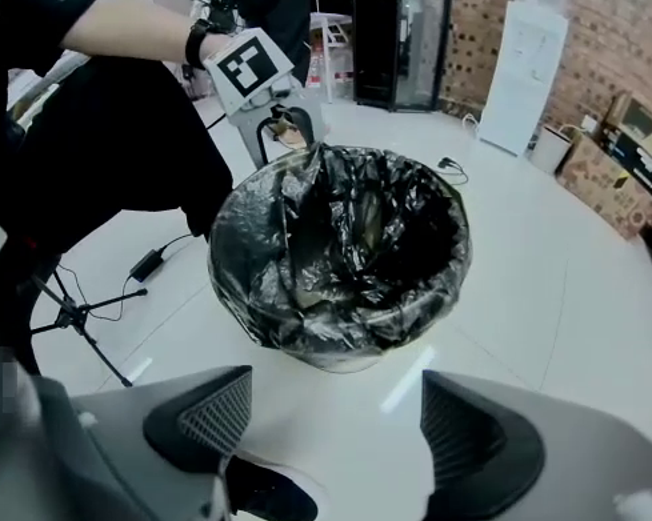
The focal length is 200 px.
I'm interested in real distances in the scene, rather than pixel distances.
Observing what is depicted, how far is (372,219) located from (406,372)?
30.1 centimetres

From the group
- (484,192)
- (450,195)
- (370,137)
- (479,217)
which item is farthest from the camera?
(370,137)

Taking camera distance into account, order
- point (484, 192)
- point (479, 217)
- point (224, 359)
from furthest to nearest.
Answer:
point (484, 192)
point (479, 217)
point (224, 359)

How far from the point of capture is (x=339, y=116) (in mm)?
1258

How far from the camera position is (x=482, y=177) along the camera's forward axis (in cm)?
70.3

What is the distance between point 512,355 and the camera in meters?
0.316

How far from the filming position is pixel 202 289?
519mm

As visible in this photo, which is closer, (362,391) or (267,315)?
(267,315)

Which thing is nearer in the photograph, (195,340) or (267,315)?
(267,315)

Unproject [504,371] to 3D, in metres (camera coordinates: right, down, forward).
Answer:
(0.379, 0.231, 0.302)

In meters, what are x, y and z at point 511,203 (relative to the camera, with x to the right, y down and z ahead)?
(0.718, -0.236, 0.601)

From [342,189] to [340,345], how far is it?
0.210m

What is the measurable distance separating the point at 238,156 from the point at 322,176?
3.365 feet

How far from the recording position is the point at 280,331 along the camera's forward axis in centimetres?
13.0

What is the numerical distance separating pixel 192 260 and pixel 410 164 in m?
0.658

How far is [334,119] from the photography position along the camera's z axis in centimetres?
122.7

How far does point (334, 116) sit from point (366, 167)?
1.357m

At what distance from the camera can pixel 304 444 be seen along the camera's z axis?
287 mm

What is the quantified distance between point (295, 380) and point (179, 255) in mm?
574

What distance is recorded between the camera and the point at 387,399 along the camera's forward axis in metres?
0.321

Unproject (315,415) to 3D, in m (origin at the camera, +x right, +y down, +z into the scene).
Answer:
(-0.023, 0.290, 0.319)

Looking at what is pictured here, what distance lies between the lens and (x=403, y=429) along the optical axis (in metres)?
0.283

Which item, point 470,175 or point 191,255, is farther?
point 470,175
